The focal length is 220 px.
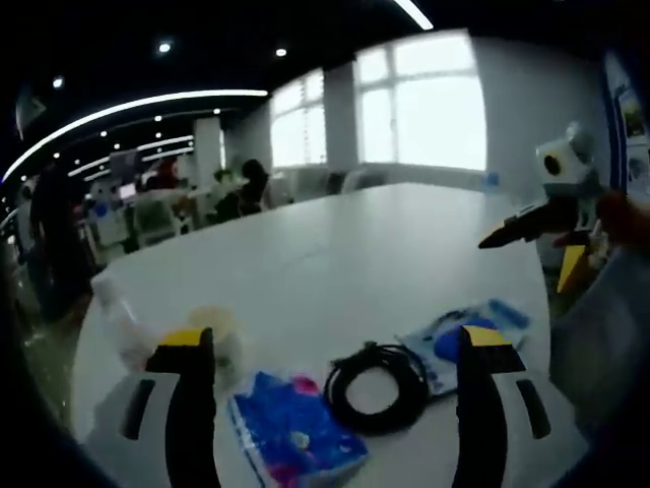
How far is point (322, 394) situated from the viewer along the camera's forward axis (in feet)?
0.614

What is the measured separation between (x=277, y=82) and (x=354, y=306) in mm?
4790

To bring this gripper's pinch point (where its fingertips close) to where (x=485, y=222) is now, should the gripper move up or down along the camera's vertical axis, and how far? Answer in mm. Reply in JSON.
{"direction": "up", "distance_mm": 118}

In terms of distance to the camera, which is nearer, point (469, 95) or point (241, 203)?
point (469, 95)

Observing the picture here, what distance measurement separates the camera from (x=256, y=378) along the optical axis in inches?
6.90

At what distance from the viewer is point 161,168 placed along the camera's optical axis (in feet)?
13.310

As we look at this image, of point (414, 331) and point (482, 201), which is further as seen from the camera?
point (482, 201)

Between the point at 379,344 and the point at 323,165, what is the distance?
11.034ft

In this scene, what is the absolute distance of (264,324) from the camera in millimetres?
312

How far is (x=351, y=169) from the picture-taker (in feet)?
9.791

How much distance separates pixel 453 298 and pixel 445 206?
802mm

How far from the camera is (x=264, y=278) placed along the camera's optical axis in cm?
45.2

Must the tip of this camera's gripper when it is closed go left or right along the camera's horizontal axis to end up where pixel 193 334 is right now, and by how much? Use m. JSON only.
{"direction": "left", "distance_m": 0.066}

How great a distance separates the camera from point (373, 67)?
7.270 ft

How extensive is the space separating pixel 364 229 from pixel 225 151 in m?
6.536

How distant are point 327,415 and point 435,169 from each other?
8.273 feet

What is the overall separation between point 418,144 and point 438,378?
8.413 ft

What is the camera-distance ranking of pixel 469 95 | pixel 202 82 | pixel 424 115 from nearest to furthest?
pixel 469 95 → pixel 424 115 → pixel 202 82

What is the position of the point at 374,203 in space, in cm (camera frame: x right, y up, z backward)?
(21.0, 17.7, -109.7)

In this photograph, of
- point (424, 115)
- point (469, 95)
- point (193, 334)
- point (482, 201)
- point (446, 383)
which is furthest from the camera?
point (424, 115)

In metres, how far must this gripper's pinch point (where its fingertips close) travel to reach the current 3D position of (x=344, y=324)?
0.203

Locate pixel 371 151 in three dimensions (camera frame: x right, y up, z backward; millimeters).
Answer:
(508, 1167, -2741)

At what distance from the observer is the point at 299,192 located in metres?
2.508

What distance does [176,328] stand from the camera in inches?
11.04

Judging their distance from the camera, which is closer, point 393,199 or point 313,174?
point 393,199

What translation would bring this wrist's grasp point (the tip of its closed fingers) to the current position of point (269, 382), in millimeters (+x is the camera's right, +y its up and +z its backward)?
(-64, -99, -55)

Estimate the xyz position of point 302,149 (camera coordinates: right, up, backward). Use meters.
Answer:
(-0.570, 1.588, -3.646)
